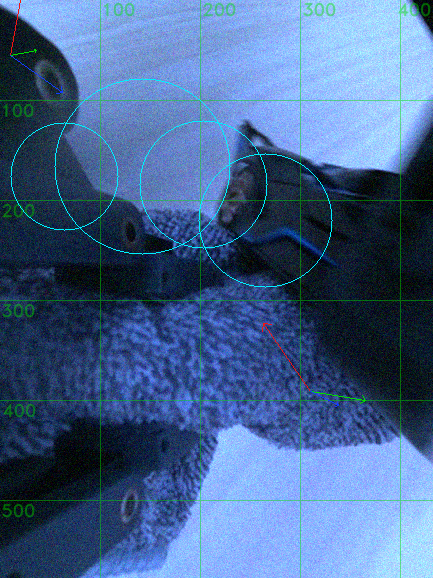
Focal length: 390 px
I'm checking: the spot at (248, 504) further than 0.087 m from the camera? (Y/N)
Y.
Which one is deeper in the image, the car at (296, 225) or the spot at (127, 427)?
car at (296, 225)
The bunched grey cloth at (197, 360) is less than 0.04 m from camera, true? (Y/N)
N.
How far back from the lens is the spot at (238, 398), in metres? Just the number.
0.074
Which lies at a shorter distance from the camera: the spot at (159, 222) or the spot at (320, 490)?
spot at (159, 222)
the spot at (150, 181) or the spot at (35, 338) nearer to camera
spot at (35, 338)
